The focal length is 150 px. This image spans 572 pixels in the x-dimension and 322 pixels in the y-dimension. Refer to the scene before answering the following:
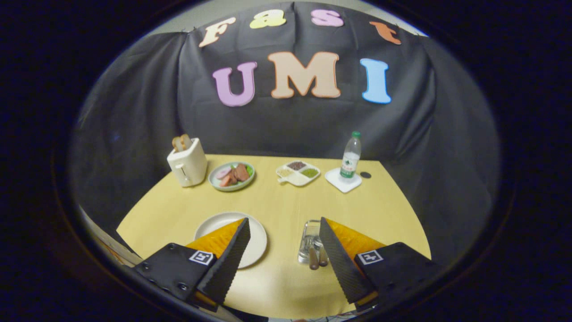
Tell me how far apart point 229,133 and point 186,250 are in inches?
35.47

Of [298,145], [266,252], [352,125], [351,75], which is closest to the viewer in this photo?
[266,252]

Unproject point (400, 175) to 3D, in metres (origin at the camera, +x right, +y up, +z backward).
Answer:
(0.706, -0.067, -0.732)

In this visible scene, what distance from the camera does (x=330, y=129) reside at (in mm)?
746

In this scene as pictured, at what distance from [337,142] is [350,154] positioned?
1.007ft

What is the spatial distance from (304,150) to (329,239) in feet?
2.50

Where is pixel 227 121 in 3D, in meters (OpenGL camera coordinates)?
(-0.375, 0.316, -0.806)

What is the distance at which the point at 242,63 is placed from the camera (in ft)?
1.90

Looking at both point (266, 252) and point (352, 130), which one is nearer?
point (266, 252)

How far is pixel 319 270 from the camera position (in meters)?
0.26

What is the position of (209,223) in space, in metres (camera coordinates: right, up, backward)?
(-0.236, -0.193, -0.361)

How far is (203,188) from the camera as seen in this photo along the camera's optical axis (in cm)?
55.2

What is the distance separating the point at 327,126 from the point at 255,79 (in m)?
0.49

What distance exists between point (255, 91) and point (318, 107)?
351 millimetres

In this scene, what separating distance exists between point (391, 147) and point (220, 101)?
1058mm

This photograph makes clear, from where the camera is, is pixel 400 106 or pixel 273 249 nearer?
pixel 273 249

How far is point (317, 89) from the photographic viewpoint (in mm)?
630

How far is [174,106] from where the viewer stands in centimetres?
74.1

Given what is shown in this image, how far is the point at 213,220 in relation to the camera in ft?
1.22

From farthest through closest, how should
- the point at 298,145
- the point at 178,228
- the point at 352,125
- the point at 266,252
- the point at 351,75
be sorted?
the point at 298,145 > the point at 352,125 > the point at 351,75 > the point at 178,228 > the point at 266,252

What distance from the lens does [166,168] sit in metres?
0.88

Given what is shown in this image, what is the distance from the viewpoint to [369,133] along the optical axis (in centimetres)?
69.4
